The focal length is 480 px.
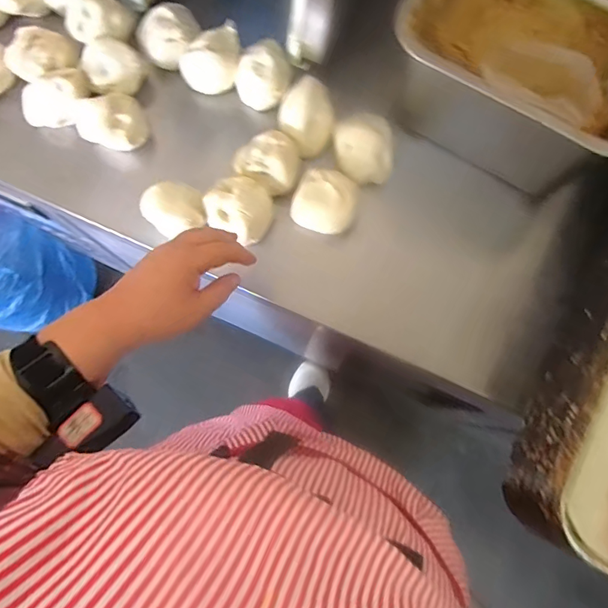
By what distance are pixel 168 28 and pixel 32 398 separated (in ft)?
1.512

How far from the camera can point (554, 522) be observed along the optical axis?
1.228 feet

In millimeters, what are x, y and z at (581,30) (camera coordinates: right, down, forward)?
(349, -344, 575)

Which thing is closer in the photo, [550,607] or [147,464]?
[147,464]

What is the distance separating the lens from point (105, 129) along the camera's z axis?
0.544 meters

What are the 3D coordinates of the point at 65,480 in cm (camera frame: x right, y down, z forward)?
(-12.4, 9.1, 25.4)

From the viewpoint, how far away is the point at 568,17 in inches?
22.73

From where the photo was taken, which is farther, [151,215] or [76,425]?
[151,215]

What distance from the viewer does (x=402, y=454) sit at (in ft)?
4.089

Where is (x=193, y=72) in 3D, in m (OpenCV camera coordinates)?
(-0.135, -0.284, 0.565)

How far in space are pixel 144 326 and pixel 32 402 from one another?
0.300ft

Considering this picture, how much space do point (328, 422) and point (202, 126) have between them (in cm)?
82.3

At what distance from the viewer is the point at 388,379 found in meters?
1.262

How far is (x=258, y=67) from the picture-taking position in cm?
55.7

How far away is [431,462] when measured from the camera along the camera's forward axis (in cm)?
121.7

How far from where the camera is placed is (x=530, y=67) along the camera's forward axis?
0.440 metres

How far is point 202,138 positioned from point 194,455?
0.617m

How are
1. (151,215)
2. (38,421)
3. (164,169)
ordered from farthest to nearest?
1. (164,169)
2. (151,215)
3. (38,421)

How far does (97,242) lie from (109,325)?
0.590 meters

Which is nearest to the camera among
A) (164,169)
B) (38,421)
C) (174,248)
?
(38,421)

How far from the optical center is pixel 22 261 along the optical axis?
1.013 metres

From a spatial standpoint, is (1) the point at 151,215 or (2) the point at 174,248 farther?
(1) the point at 151,215

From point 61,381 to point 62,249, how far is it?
92.2 cm
